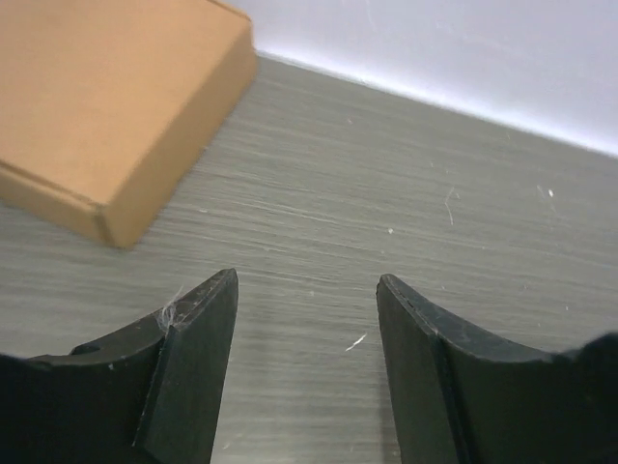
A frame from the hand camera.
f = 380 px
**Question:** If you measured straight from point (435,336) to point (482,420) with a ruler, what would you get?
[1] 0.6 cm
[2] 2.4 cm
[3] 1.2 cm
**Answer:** 2

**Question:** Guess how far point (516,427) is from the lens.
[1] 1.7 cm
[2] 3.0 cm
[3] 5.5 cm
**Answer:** 3

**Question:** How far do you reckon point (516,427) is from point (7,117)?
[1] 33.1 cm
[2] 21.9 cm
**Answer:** 1

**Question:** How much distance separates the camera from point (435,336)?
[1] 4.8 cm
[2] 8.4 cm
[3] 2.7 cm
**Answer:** 2

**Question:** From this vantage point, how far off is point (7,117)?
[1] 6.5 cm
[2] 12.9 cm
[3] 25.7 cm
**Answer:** 3

